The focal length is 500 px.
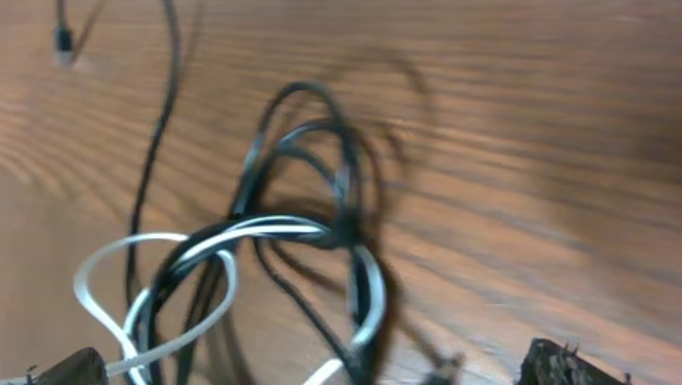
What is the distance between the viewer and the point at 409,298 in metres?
0.21

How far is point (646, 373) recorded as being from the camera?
0.544 ft

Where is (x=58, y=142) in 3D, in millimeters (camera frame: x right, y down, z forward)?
(-231, -41, 390)

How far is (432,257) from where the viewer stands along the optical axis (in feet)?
0.69

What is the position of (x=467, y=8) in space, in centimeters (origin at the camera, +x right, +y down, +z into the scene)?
(5.5, -8.1, 22.6)

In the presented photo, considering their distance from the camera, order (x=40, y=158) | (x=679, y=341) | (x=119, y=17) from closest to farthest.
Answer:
(x=679, y=341) → (x=119, y=17) → (x=40, y=158)

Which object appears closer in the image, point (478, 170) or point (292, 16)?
point (478, 170)

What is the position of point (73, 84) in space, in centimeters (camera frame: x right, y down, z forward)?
(-22.0, -8.9, 39.5)

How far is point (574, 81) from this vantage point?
197 mm

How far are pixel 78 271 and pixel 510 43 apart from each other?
313 millimetres

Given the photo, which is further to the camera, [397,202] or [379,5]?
[379,5]

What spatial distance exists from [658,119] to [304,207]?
0.15 metres

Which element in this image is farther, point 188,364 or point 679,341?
point 188,364

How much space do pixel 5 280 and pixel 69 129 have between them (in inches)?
5.64

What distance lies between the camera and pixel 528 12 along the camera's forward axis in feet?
0.69

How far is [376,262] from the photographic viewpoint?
0.22 metres

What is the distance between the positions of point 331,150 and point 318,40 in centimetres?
6.3

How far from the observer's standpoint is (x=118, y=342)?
0.30 meters

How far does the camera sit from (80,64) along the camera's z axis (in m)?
0.40

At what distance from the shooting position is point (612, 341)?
173 millimetres

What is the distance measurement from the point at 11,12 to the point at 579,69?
539 millimetres

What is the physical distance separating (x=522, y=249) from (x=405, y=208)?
2.04 inches

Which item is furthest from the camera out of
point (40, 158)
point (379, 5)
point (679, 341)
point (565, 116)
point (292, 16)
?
point (40, 158)
